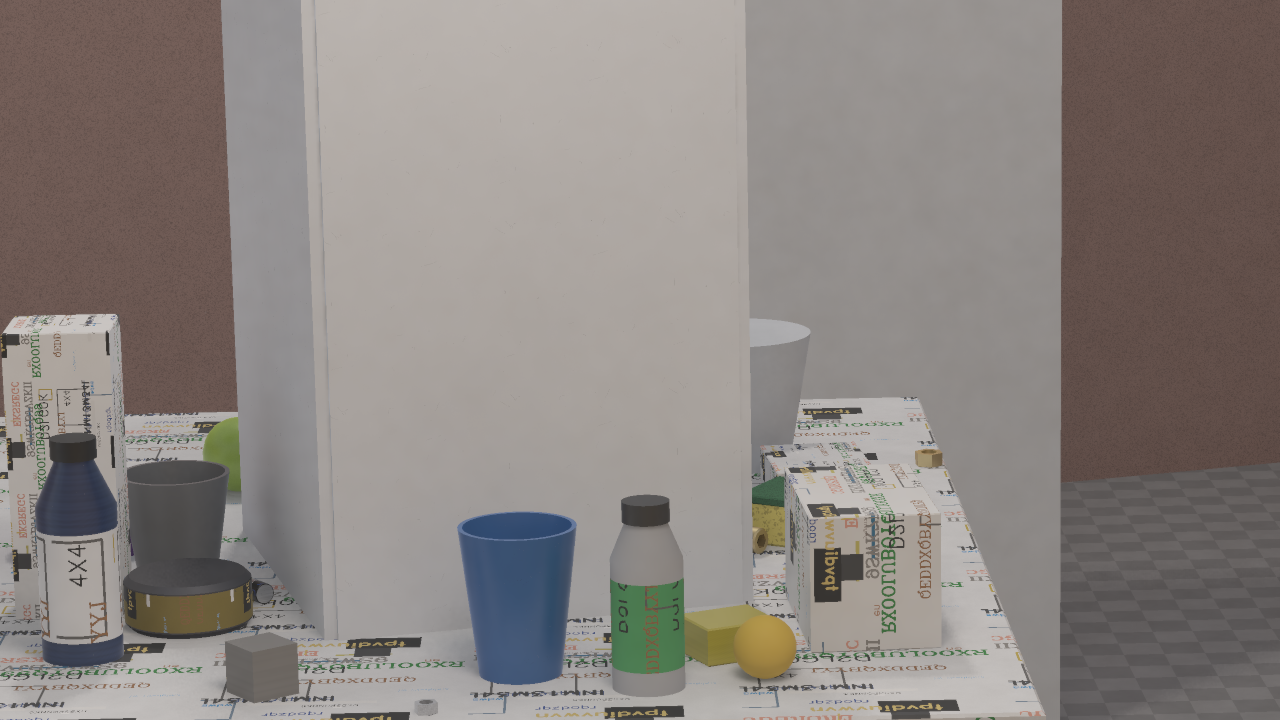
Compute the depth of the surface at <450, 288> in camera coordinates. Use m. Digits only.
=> 2.48
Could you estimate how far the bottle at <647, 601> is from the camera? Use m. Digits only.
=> 2.35
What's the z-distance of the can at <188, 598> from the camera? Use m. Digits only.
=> 2.50
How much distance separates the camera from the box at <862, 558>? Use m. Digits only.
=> 2.44
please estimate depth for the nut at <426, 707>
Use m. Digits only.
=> 2.33
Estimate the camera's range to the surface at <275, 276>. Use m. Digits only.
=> 2.58
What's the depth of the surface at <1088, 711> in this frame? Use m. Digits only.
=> 4.81
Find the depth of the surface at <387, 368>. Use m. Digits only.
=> 2.48
